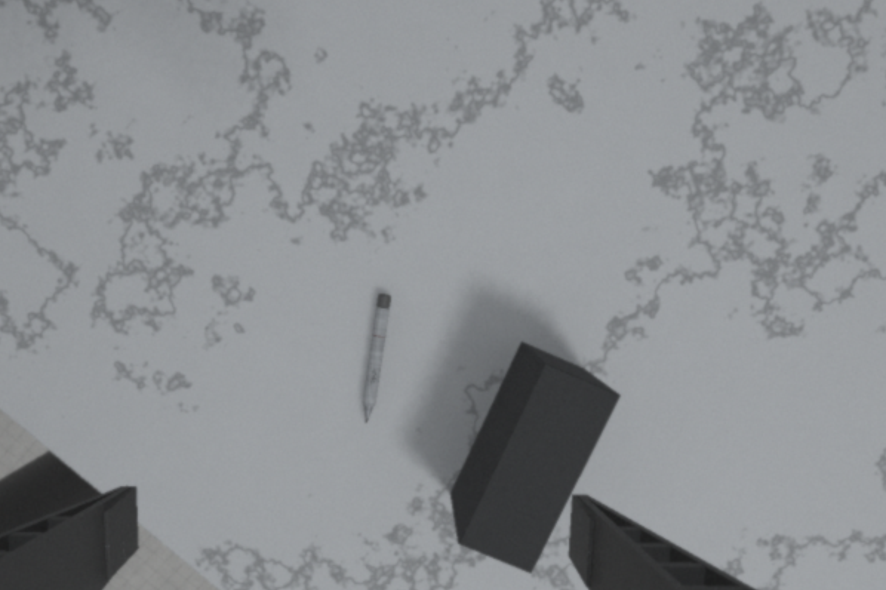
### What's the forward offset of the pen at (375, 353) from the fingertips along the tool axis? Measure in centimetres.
That'd be 28.0 centimetres.

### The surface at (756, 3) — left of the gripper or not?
No.

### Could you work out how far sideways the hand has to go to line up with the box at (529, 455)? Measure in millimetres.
Maybe 83 millimetres to the right.

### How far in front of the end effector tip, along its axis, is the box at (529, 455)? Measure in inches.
8.3 inches from the fingertips.

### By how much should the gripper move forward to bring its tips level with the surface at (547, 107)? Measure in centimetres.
The surface at (547, 107) is 28.2 centimetres ahead.

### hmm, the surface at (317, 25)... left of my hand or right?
Left, no doubt.

